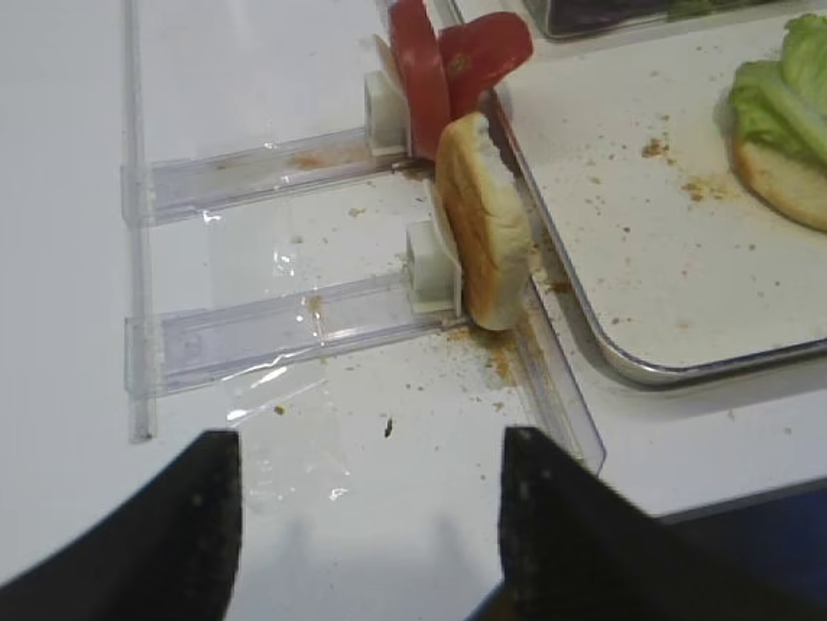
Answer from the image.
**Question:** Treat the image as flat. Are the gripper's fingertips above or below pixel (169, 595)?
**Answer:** Above.

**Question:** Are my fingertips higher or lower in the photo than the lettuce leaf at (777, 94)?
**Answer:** Lower.

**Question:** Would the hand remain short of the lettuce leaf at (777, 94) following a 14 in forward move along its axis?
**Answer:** Nope.

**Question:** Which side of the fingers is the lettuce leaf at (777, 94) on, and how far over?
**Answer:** Right by 180 mm.

